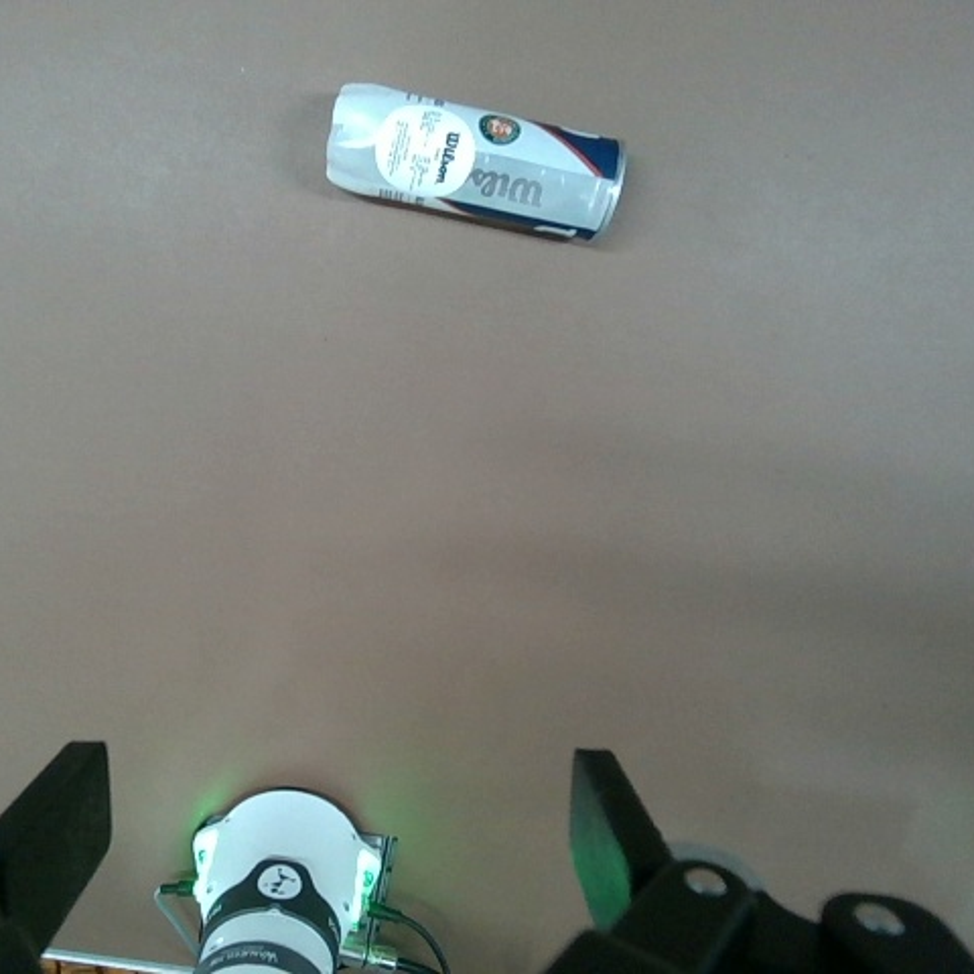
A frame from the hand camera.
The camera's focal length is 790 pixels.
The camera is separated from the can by 55.1cm.
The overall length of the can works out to 21.0cm.
